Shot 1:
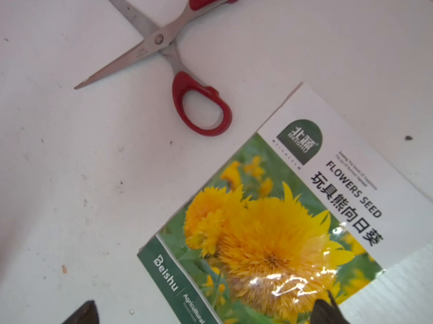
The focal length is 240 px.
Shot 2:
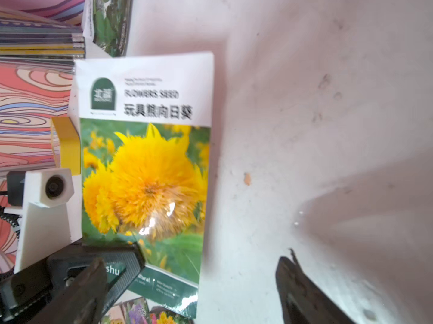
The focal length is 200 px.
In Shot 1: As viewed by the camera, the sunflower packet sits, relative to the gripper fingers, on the right.
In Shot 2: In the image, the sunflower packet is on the left.
